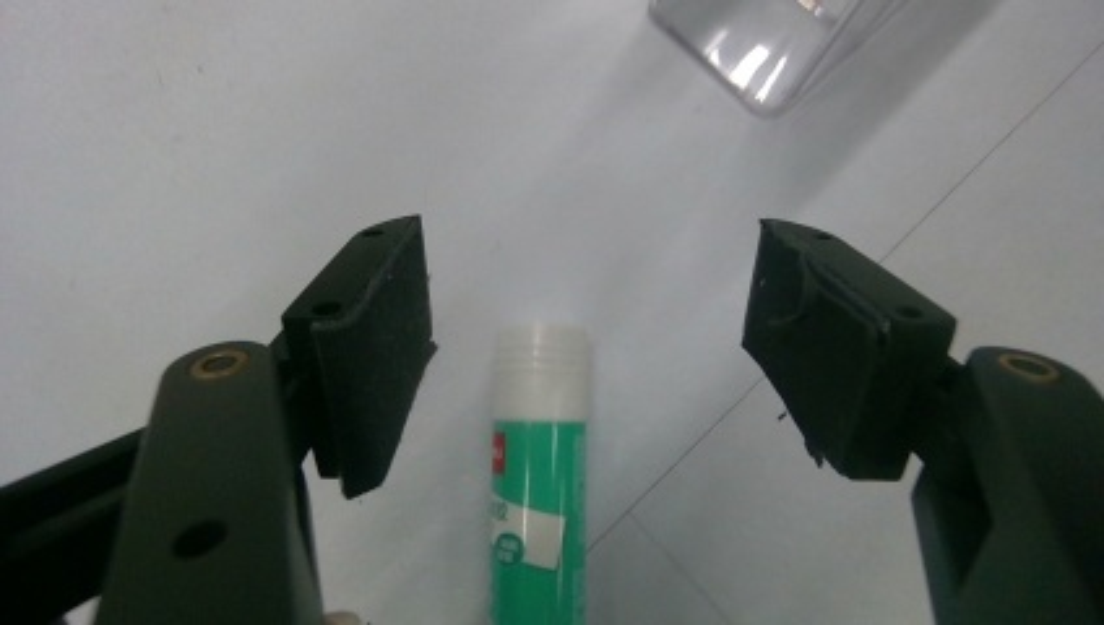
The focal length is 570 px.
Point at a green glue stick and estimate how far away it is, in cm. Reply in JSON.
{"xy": [542, 360], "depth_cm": 14.2}
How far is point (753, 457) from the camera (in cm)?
16.1
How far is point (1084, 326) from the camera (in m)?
0.16
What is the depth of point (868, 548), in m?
0.15
